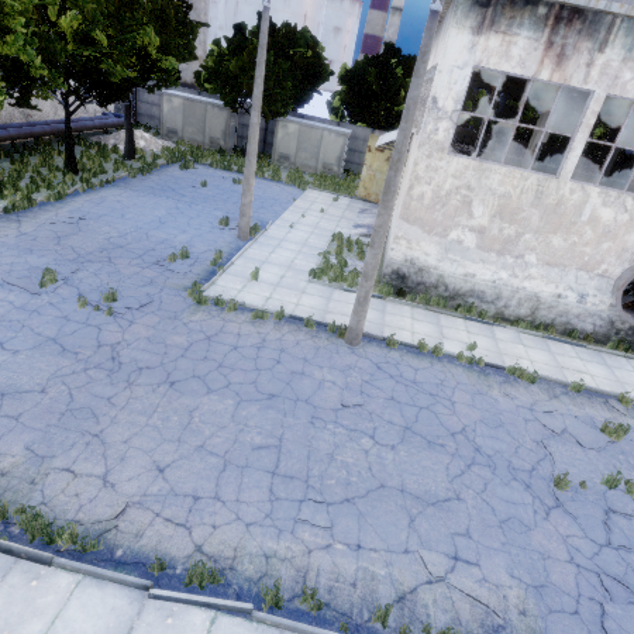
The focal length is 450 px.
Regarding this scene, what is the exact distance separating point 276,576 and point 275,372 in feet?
17.7

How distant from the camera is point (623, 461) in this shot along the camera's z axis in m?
11.0

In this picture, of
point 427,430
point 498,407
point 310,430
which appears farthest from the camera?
point 498,407

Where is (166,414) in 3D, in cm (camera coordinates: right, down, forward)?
(-321, 210, 976)

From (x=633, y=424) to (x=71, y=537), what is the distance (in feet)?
45.5

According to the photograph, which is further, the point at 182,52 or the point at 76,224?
the point at 182,52

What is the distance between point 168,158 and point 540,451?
27463 mm

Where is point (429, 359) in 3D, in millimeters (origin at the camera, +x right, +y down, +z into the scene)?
(3436, 1315, 13662)

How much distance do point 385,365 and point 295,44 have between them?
108 feet

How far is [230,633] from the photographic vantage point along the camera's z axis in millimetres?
6287

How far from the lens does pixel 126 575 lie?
6603 millimetres

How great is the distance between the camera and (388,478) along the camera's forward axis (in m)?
9.24

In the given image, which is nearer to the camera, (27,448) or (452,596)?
(452,596)

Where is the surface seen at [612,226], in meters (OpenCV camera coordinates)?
(10.00, -3.07, 14.99)

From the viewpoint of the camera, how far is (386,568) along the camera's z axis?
7500mm

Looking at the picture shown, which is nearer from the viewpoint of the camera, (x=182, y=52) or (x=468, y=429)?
(x=468, y=429)

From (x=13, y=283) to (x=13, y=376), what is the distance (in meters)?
4.24

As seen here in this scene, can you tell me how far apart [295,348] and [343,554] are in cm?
625

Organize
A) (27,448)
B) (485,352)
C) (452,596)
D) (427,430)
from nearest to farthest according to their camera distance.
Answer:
1. (452,596)
2. (27,448)
3. (427,430)
4. (485,352)

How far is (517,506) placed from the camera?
30.0 feet

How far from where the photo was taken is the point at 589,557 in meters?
8.36

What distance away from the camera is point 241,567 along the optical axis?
23.4ft

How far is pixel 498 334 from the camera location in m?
16.0
